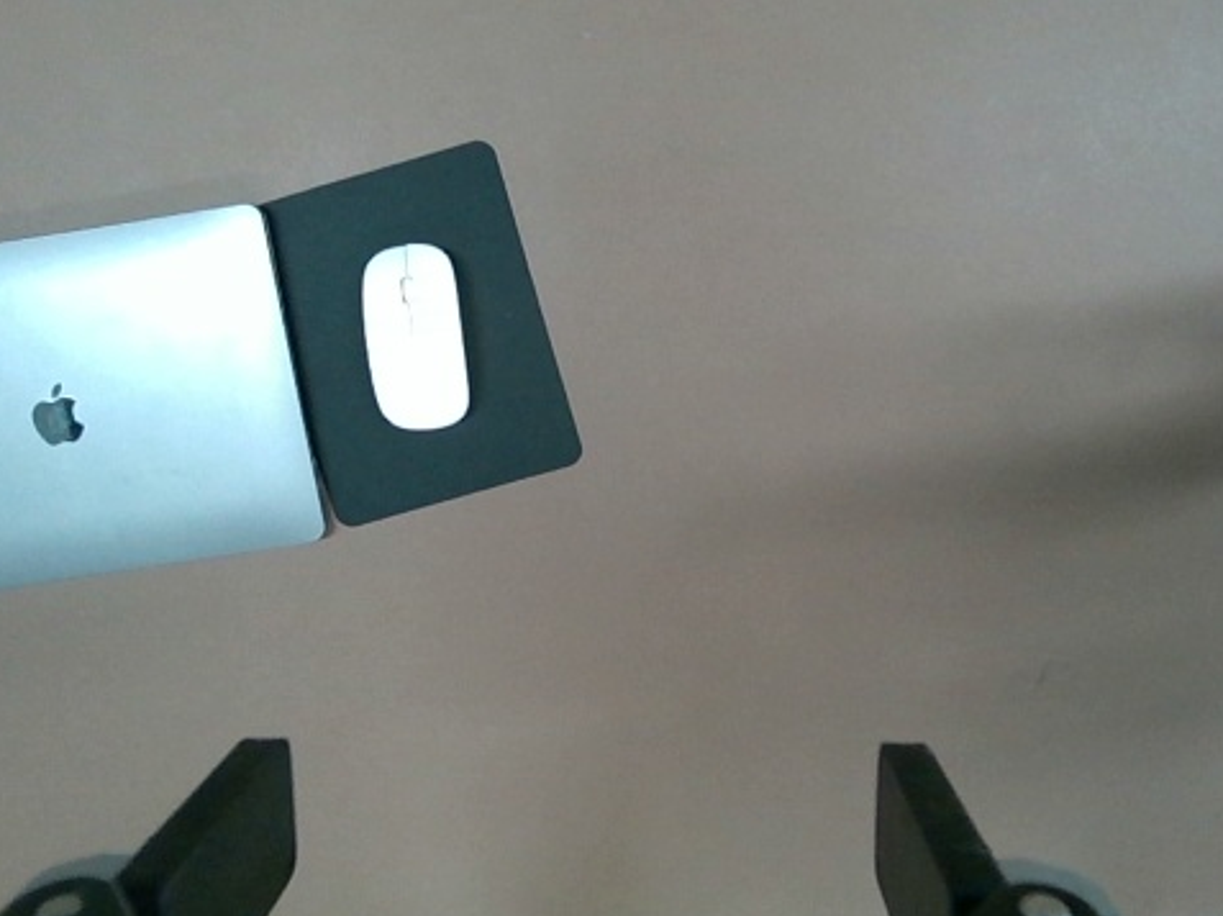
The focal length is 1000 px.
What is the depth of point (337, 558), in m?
0.637
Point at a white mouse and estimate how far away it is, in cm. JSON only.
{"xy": [408, 291], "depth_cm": 59.7}
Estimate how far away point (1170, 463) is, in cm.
64.4
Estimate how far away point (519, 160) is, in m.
0.607
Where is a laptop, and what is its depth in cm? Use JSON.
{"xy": [65, 406], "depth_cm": 60.7}
